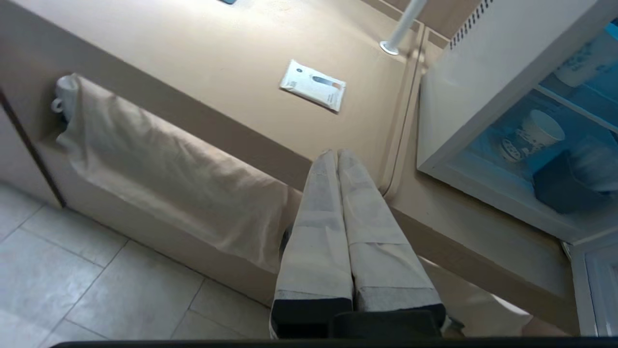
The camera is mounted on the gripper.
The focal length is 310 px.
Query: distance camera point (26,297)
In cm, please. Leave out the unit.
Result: 102.1
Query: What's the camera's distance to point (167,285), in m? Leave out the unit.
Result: 1.163
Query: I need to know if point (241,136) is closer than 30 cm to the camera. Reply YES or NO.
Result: NO
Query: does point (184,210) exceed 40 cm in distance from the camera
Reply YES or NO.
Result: YES
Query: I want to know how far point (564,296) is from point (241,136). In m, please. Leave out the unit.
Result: 0.646
